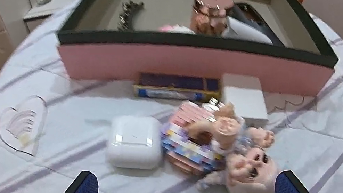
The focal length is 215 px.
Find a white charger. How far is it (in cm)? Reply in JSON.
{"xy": [243, 98], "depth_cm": 18.4}
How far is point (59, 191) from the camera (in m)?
0.136
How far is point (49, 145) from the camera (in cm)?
15.6
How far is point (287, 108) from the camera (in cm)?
20.6
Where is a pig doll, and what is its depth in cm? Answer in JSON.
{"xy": [247, 164], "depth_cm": 13.0}
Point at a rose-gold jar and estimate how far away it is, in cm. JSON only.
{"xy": [211, 11], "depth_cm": 21.0}
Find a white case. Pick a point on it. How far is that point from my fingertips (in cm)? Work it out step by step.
Where the fingertips would meet: pixel (184, 167), depth ≈ 13.1 cm
White case: pixel (134, 141), depth ≈ 15.2 cm
Forward = object depth - fingertip depth = 15.2 - 13.1 = 2.1 cm
Right of the fingertips ≈ -3.7 cm
Down from the fingertips ≈ -1.3 cm
Distance = √(forward² + right² + down²) = √(2.1² + (-3.7)² + (-1.3)²) = 4.4 cm
